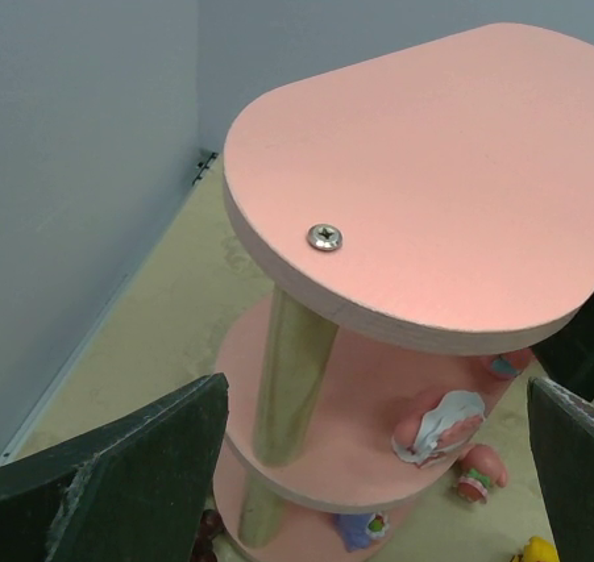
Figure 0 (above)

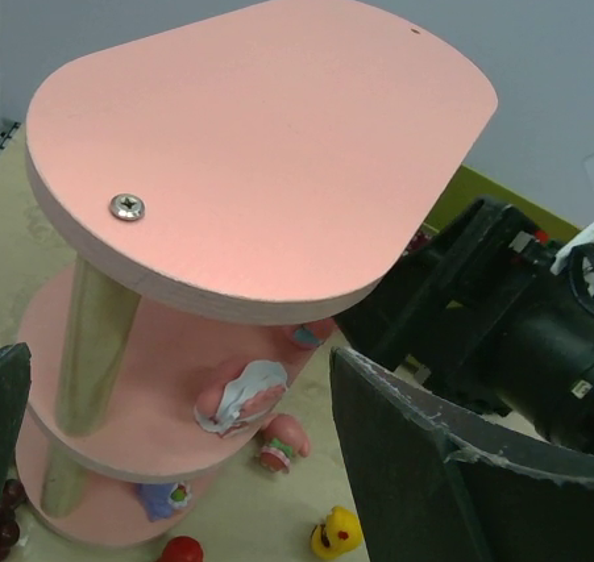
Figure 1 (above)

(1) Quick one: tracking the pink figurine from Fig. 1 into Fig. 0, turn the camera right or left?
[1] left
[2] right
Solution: 2
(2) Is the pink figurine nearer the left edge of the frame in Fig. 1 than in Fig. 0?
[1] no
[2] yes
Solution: 2
